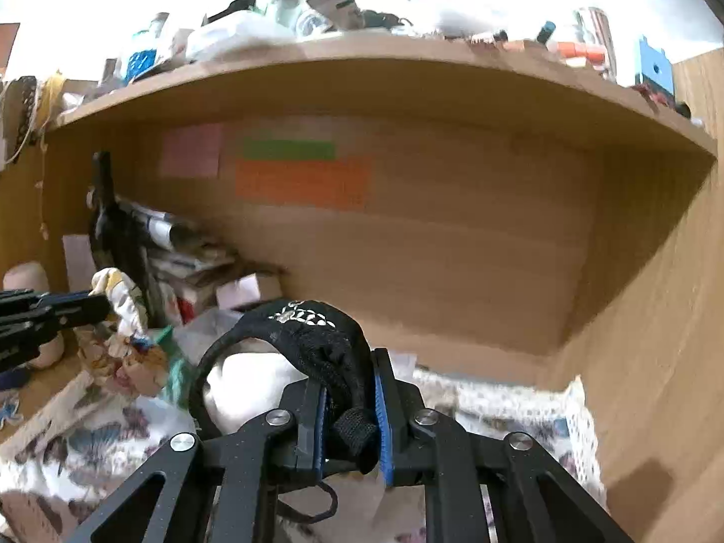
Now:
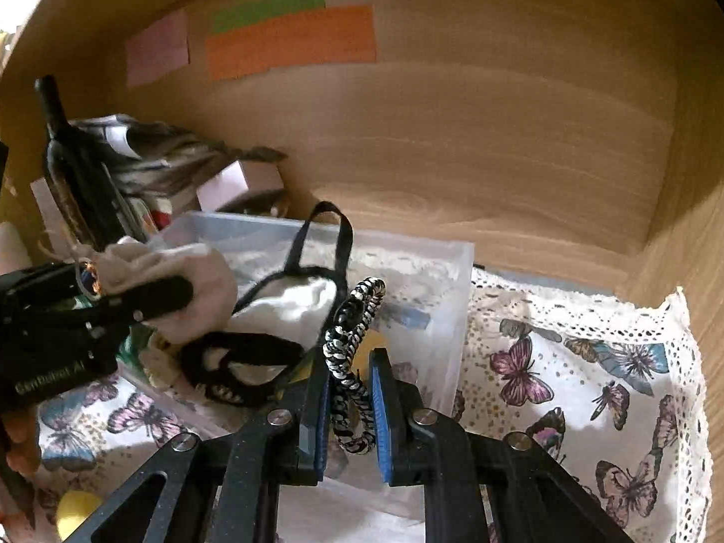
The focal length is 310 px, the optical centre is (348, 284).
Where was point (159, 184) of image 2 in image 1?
[189, 278]
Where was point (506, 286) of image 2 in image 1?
[443, 381]
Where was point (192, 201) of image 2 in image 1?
[211, 296]
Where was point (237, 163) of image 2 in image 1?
[254, 275]
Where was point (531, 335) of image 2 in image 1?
[458, 415]
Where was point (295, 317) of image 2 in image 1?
hidden
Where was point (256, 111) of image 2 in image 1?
[269, 232]
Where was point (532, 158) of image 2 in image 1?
[471, 289]
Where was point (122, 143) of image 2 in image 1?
[164, 237]
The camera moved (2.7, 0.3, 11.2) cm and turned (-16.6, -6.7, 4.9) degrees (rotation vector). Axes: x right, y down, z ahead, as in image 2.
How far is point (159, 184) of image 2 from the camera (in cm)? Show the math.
In image 1: (189, 278)
Lens distortion: too large to triangulate
Depth ≈ 26.8 cm
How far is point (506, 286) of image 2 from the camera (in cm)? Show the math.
In image 1: (443, 381)
Lens distortion: too large to triangulate
Depth ≈ 25.5 cm
